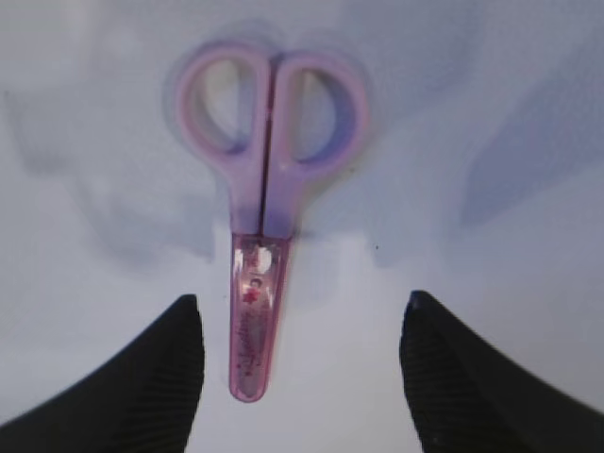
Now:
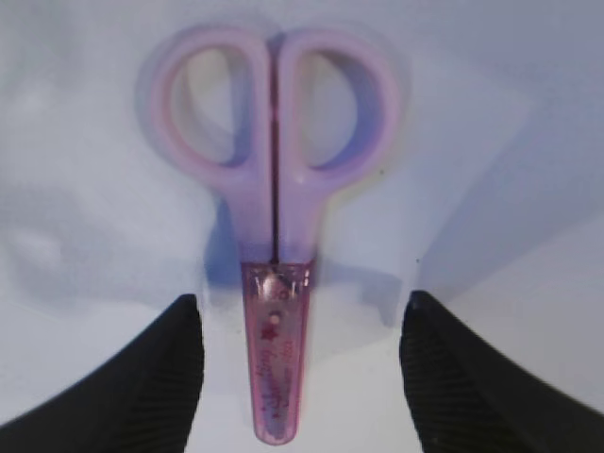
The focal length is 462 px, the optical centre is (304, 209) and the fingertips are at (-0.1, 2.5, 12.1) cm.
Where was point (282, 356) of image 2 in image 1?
[259, 318]
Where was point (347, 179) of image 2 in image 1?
[323, 171]
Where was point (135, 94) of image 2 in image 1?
[162, 91]
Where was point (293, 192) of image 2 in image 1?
[278, 177]
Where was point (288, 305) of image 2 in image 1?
[267, 273]
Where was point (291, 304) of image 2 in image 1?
[269, 273]
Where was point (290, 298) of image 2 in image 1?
[269, 268]
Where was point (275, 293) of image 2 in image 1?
[257, 263]
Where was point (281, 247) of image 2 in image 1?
[266, 223]
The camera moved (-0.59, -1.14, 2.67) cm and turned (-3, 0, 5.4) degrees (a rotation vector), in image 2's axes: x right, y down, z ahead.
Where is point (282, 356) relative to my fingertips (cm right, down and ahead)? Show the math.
Same point in image 1: (259, 318)
Lens distortion: small
With the camera's turn undone = (259, 318) rotated by (3, 0, -5.4) degrees = (269, 296)
Disparity in y = 296 - 356 = -60 px
Pixels from centre = 296 - 209 = 87 px
Depth = (focal length * move down - pixels from centre * move ahead) / disparity = (462 * (-1.14) - 87 * 2.67) / (-60) = (-526.68 - 232.29) / (-60) = -758.97 / (-60) = 12.6 cm
Right of the camera = (x - centre x) * depth / focal length = (282 - 304) * 12.6 / 462 = -0.6 cm
Down from the camera = (y - centre y) * depth / focal length = (356 - 209) * 12.6 / 462 = 4.0 cm
From the fingertips = (right, down, depth) - fingertips = (-0.6, 4.0, 12.6) - (-0.1, 2.5, 12.1) = (-0.5, 1.5, 0.5) cm
Would the fingertips close on that exact spot? maybe
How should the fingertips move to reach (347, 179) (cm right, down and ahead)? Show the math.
Same point in image 1: (323, 171)
Lens distortion: small
With the camera's turn undone = (323, 171) rotated by (3, 0, -5.4) degrees = (318, 145)
Disparity in y = 145 - 179 = -34 px
Pixels from centre = 145 - 209 = -64 px
Depth = (focal length * move down - pixels from centre * move ahead) / disparity = (462 * (-1.14) - (-64) * 2.67) / (-34) = (-526.68 - (-170.88)) / (-34) = -355.8 / (-34) = 10.5 cm
Right of the camera = (x - centre x) * depth / focal length = (347 - 304) * 10.5 / 462 = 1.0 cm
Down from the camera = (y - centre y) * depth / focal length = (179 - 209) * 10.5 / 462 = -0.7 cm
From the fingertips = (right, down, depth) - fingertips = (1.0, -0.7, 10.5) - (-0.1, 2.5, 12.1) = (1.1, -3.2, -1.6) cm
Would the fingertips close on that exact spot? no
